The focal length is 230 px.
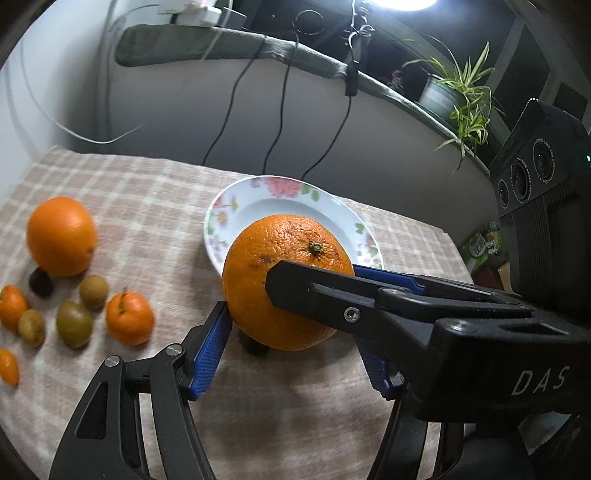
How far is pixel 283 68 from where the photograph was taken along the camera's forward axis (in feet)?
0.959

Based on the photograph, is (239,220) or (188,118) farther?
(188,118)

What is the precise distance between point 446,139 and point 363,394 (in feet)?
1.736

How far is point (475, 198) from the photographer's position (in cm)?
53.0

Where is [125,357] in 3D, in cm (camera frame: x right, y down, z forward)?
(-11.6, 7.9, 11.3)

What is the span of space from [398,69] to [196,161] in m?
1.071

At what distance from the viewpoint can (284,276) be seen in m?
0.084

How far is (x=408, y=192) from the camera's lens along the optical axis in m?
0.510

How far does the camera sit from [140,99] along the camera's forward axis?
11.53 inches

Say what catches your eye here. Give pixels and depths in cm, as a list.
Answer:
- small dark fruit (253,347): 15.9 cm
- big held orange (253,284): 9.5 cm
- white floral plate (295,199): 26.2 cm

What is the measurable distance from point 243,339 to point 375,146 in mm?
430

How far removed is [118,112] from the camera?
0.979 ft

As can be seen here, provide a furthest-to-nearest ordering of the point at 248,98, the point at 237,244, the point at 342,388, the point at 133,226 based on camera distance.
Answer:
the point at 248,98 > the point at 133,226 > the point at 342,388 > the point at 237,244

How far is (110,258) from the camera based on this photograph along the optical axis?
0.154 m

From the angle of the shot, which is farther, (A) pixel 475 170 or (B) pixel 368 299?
(A) pixel 475 170

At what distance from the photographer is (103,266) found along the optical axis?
5.77 inches

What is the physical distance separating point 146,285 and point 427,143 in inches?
21.91

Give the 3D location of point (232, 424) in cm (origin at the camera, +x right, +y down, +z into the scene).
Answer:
(-3.9, 11.8, 11.3)
